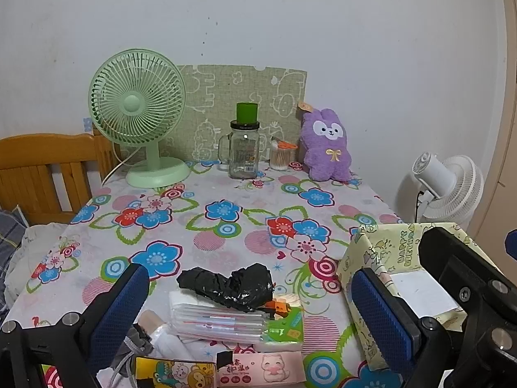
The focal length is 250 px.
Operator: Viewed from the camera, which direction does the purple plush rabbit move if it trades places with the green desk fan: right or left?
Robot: Left.
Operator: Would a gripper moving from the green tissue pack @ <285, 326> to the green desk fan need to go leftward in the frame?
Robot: Yes.
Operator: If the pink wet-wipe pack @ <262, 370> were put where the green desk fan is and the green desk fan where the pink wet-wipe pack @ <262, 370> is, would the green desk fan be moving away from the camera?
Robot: No.
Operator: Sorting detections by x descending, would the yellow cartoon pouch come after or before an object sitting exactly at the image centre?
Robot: After.
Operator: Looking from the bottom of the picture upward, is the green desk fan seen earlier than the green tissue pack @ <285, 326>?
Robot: No.
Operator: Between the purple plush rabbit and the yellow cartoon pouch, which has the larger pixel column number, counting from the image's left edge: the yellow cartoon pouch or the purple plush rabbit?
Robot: The purple plush rabbit.
